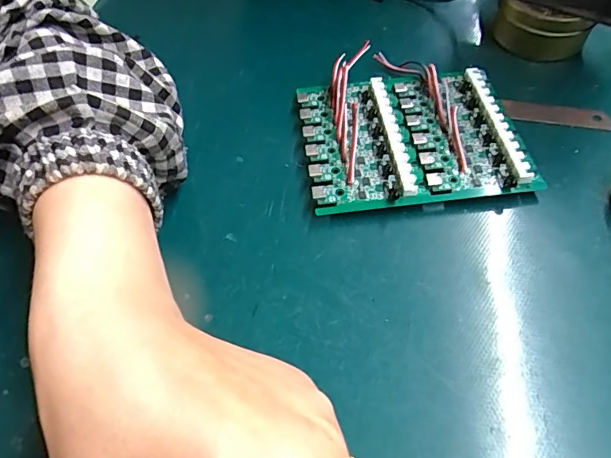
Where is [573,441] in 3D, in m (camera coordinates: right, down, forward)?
(0.107, 0.085, 0.186)

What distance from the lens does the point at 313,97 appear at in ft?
0.982

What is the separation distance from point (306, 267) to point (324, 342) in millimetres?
41

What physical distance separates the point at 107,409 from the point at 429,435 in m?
0.127

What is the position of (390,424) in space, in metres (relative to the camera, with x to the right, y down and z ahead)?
(0.036, 0.081, 0.194)

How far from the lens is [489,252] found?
0.238 m

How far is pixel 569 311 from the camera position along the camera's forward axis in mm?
214

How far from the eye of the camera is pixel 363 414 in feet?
0.649

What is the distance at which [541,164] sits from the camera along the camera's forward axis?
0.265m

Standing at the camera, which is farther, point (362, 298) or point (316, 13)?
point (316, 13)

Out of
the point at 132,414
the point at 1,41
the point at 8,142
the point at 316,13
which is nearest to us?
the point at 132,414

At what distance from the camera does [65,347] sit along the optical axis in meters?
0.138

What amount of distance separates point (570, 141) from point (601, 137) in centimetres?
2.0

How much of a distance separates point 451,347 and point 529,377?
0.034 meters

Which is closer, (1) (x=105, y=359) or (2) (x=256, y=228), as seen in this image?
(1) (x=105, y=359)

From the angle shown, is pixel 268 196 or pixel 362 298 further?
pixel 268 196

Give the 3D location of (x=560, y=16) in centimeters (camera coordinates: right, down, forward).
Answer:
(16.3, -13.6, 29.8)

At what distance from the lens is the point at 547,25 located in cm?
30.3

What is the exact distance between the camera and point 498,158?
257 millimetres

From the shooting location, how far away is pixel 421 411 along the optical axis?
196mm

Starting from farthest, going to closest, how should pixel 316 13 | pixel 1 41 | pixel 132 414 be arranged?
1. pixel 316 13
2. pixel 1 41
3. pixel 132 414

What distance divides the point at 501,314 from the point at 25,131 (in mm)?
225

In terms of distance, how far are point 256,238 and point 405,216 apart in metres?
0.082
